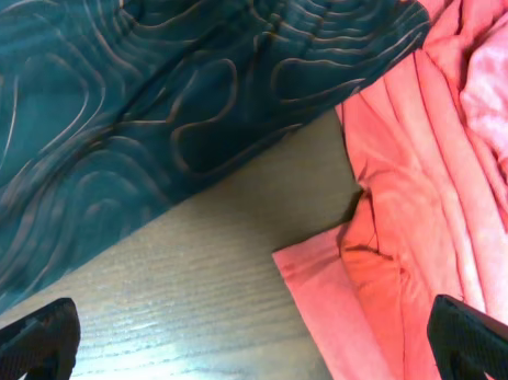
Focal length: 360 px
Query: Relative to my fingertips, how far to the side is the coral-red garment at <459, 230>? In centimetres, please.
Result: 15.5 cm right
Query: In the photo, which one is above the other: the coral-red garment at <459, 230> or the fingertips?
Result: the coral-red garment at <459, 230>
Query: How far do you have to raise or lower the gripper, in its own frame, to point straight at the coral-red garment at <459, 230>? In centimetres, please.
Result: 6.2 cm down
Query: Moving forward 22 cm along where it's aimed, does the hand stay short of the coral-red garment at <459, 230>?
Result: no
